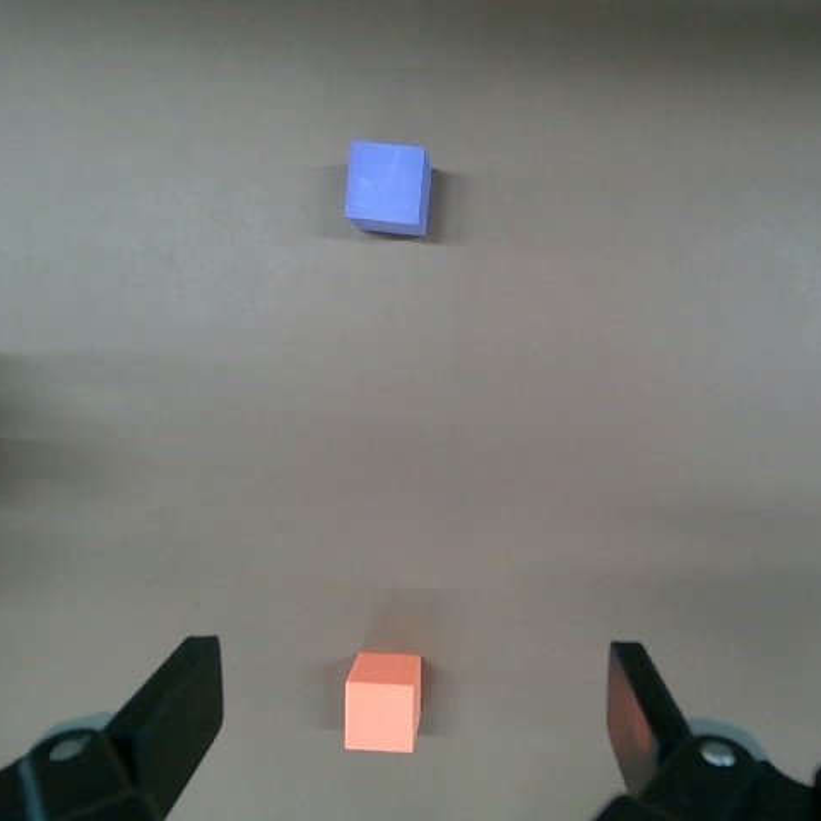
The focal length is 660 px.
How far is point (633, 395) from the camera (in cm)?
59.3
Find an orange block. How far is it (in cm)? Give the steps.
Location: (385, 679)
Edges: (381, 749), (384, 654)
Size in the image = √((384 - 381)² + (749 - 654)²) = 95 px
Real size ≈ 8.1 cm
Depth = focal length × real size / size in the image = 660 × 8.1 / 95 = 56.3 cm
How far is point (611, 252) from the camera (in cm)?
58.0
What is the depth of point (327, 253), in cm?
58.8
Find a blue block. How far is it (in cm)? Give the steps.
Location: (389, 175)
Edges: (348, 185), (429, 192)
Size in the image = √((429 - 348)² + (192 - 185)²) = 81 px
Real size ≈ 6.4 cm
Depth = focal length × real size / size in the image = 660 × 6.4 / 81 = 52.1 cm
